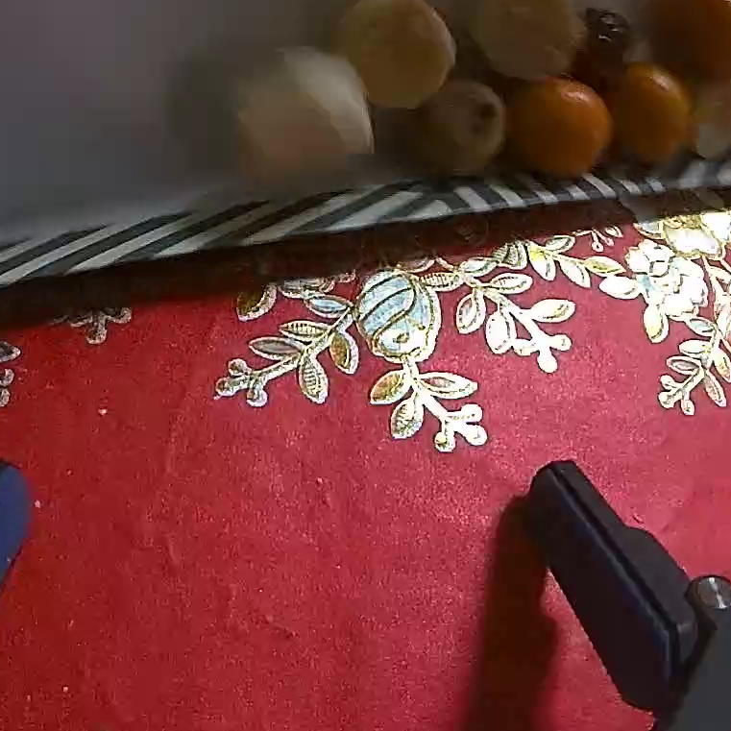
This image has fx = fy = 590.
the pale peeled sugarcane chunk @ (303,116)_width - 3 centimetres
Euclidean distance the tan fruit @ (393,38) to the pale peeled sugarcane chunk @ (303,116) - 3 centimetres
